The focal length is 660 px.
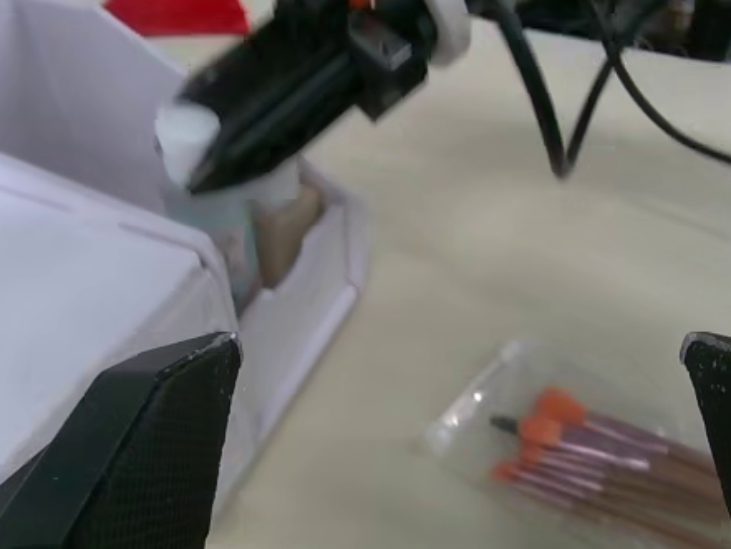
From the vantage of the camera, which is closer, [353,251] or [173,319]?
[173,319]

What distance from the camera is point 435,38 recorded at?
0.708 feet

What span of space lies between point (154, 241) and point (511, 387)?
189 millimetres

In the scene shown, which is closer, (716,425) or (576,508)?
(716,425)

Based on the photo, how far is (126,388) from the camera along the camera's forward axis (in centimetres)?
7.3

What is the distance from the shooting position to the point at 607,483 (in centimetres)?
27.4

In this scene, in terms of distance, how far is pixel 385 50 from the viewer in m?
0.21

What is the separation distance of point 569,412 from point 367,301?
13.3 cm

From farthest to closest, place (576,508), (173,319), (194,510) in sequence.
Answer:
(576,508)
(173,319)
(194,510)

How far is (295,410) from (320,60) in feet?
0.56

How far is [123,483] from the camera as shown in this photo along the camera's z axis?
0.208ft

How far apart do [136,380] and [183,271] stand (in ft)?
0.47

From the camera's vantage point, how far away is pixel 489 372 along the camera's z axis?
0.33m

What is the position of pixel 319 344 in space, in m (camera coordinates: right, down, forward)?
(-0.022, 0.034, 0.322)

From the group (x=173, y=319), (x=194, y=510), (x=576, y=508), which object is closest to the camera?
(x=194, y=510)

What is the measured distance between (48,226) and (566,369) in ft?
0.80

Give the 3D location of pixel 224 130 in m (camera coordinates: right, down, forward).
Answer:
(-0.047, -0.048, 0.225)

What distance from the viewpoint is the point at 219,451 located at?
90 mm

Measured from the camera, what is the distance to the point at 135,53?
0.32 m

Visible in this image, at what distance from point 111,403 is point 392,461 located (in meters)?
0.24

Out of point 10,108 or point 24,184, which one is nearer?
point 24,184

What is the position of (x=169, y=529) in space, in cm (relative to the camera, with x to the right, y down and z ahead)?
(-2.2, 2.8, 7.2)

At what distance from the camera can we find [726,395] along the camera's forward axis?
0.280ft
